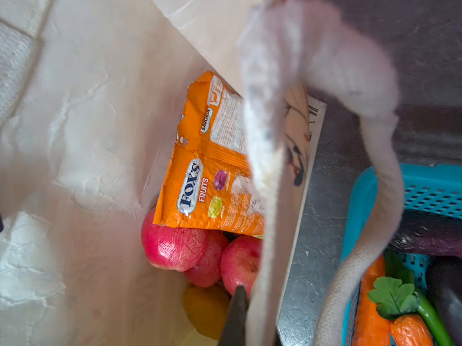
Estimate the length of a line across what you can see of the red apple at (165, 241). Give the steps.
True span ≈ 5.8 cm
Edges: (141, 232), (201, 256)
Span in the image = √((201 − 141)² + (256 − 232)²) = 65 px
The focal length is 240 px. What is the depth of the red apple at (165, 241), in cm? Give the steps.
Depth = focal length × true span / span in the image = 240 × 5.8 / 65 = 21.4 cm
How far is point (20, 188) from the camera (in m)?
0.135
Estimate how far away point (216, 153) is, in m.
0.205
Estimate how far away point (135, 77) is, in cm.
16.2
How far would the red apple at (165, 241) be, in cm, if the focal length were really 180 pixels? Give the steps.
Depth = focal length × true span / span in the image = 180 × 5.8 / 65 = 16.1 cm
